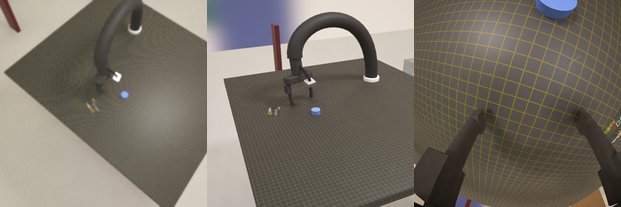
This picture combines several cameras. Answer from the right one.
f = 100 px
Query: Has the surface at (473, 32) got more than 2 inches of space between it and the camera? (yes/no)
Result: Yes.
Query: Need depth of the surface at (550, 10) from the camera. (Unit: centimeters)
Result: Depth: 6.3 centimeters.
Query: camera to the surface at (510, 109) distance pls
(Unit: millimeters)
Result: 113 millimeters from the camera.
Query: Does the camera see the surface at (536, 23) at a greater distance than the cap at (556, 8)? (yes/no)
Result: Yes.
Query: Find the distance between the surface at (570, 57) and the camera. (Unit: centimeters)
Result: The depth is 8.8 centimeters.
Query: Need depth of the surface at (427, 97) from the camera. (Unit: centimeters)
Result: It's 12.3 centimeters away.
